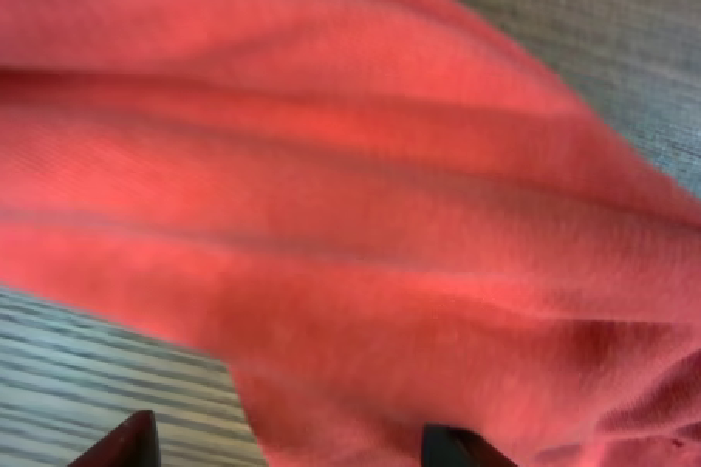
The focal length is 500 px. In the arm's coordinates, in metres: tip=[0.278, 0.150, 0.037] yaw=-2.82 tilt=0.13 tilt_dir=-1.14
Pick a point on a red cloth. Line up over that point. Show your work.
Red cloth: at (263, 161)
Where the gripper would land: (303, 345)
Offset right in the image ≈ -0.010 m
Offset up in the image ≈ 0.046 m
Image right, in the arm's axes = (cos(yaw), sin(yaw)) = (cos(-2.82), sin(-2.82)) = (-0.949, -0.316)
Image up, in the arm's axes = (-sin(yaw), cos(yaw)) = (0.316, -0.949)
Move = offset right × image right + offset up × image up = -0.010 × (-0.949, -0.316) + 0.046 × (0.316, -0.949) = (0.024, -0.040) m
Goal = tip + move = (0.278, 0.150) + (0.024, -0.040) = (0.302, 0.110) m
Distance to move = √(0.024² + (-0.040)²) = 0.047 m
Lined up already (within 0.02 m)? 0.047 ≥ 0.02, so no
